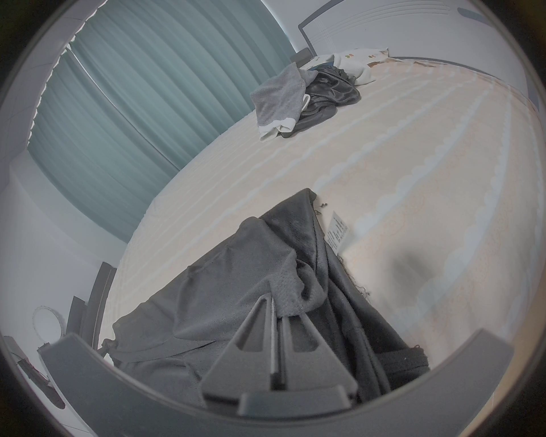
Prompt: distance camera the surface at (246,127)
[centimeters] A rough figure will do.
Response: approx. 65 cm

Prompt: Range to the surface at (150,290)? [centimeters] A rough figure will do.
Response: approx. 26 cm

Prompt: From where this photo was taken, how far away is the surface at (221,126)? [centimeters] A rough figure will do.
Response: approx. 129 cm

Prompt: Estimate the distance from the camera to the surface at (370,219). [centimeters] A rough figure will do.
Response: approx. 12 cm

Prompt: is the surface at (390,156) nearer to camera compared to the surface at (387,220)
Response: no

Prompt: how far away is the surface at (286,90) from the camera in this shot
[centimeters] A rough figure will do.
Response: approx. 30 cm

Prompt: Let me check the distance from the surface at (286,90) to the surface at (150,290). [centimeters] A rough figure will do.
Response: approx. 58 cm

